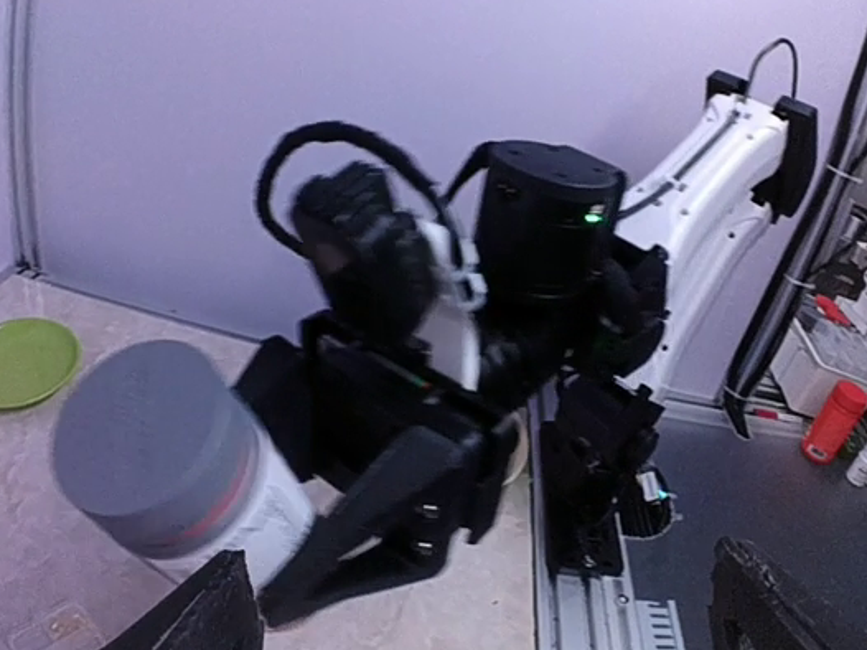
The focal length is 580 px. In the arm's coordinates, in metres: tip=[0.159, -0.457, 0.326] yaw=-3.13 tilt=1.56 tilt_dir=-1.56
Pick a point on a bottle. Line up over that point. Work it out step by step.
Bottle: at (180, 467)
Spot straight below the gripper: below the picture
Offset right in the picture ≈ -0.065 m
Offset up in the picture ≈ 0.021 m
Picture right, in the arm's axes = (cos(yaw), sin(yaw)) = (cos(-3.13), sin(-3.13)) = (-1.000, -0.012)
Picture up, in the arm's axes = (-sin(yaw), cos(yaw)) = (0.012, -1.000)
Move = offset right × picture right + offset up × picture up = -0.065 × (-1.000, -0.012) + 0.021 × (0.012, -1.000) = (0.065, -0.020) m
Goal = tip + move = (0.159, -0.457) + (0.065, -0.020) = (0.224, -0.477) m
Distance to move = √(0.065² + (-0.020)²) = 0.068 m
Lined up to begin with (within 0.02 m)? 0.068 ≥ 0.02, so no
